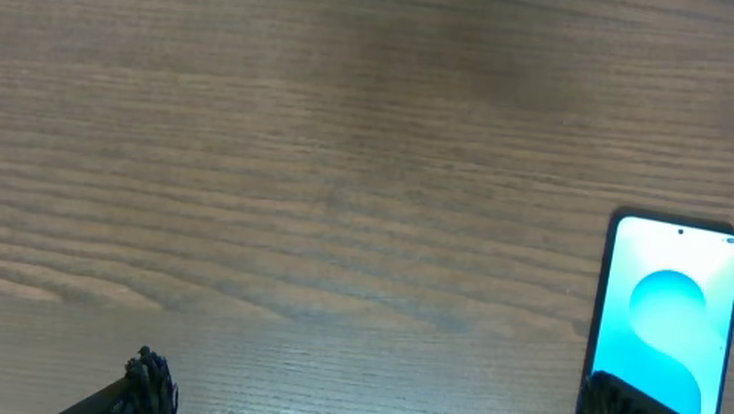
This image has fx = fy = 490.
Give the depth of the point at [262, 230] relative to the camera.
About 28.6 centimetres.
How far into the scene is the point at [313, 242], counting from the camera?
It's about 28.5 centimetres away.
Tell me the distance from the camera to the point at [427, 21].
The camera is 29.4 centimetres from the point at [427, 21].
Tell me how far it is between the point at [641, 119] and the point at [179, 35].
Close to 28.0 centimetres.
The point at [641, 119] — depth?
It's roughly 28.5 centimetres from the lens.
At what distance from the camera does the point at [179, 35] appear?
The camera is 29.7 centimetres from the point at [179, 35].
